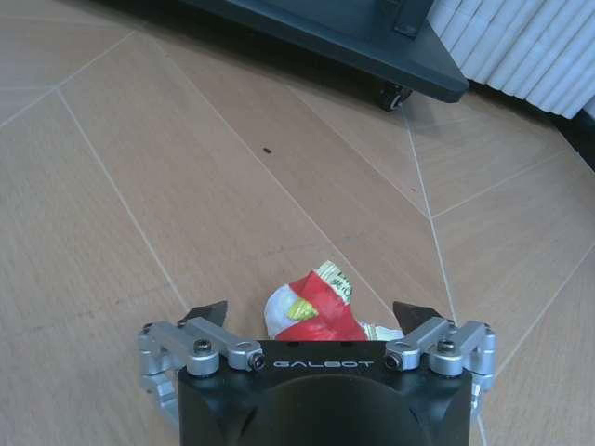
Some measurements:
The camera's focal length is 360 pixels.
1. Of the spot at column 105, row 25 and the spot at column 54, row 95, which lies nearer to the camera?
the spot at column 54, row 95
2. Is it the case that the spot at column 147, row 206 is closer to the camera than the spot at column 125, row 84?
yes
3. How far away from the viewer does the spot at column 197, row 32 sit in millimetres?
531 mm
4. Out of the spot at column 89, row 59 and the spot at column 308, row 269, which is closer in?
the spot at column 308, row 269
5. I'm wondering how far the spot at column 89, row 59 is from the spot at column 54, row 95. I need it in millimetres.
85 mm
